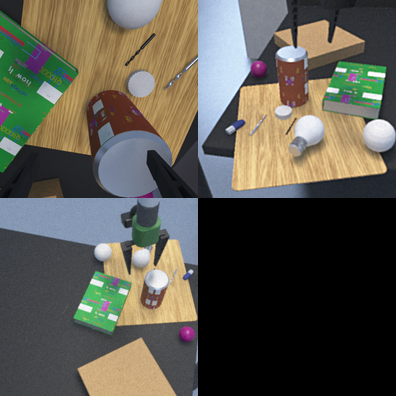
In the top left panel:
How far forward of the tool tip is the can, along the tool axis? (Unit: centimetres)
2.3 centimeters.
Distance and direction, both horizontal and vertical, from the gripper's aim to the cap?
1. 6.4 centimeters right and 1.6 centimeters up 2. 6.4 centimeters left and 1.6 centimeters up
1
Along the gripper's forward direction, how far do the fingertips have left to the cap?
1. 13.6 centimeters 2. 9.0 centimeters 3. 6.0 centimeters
1
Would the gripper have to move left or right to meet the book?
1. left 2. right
1
